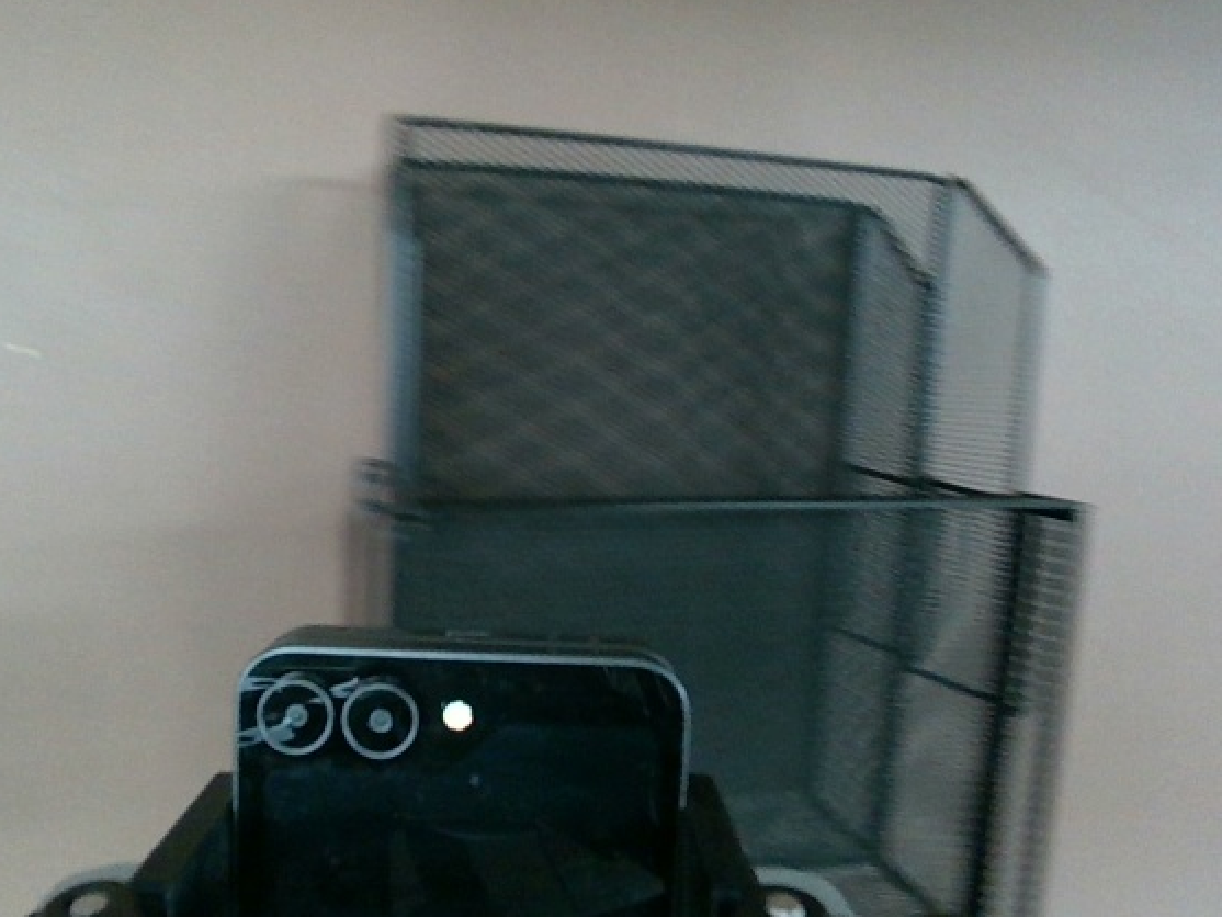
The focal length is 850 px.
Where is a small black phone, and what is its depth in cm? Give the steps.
Pixel: (459, 804)
Edges: (235, 824), (676, 828)
Apparent size = sqrt((676 - 235)^2 + (828 - 824)^2) = 441 px
True size: about 7.2 cm
Depth = focal length * true size / apparent size = 850 * 7.2 / 441 = 13.9 cm
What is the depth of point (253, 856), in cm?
13.8
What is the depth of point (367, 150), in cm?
37.5
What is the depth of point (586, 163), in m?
0.395
